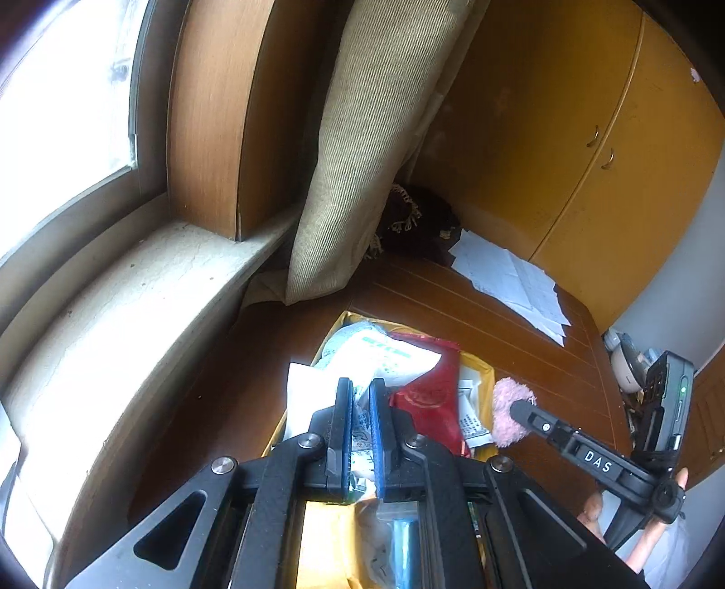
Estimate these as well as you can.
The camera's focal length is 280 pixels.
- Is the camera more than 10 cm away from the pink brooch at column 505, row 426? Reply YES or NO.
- YES
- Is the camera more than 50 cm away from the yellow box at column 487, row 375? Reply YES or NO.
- NO
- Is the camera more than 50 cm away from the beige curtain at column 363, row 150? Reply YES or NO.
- NO
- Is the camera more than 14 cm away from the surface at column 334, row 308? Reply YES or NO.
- YES
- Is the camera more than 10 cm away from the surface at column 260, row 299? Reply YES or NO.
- YES
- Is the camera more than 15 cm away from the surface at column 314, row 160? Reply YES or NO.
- YES
